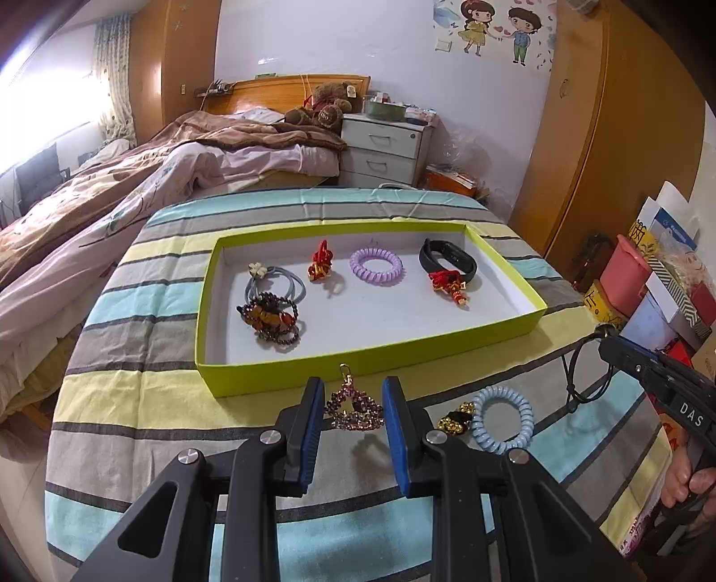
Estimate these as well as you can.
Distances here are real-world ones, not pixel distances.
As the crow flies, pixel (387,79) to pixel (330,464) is 1885 millimeters.
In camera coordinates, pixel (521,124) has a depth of 1107 millimeters.
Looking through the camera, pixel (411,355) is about 178 millimeters away.
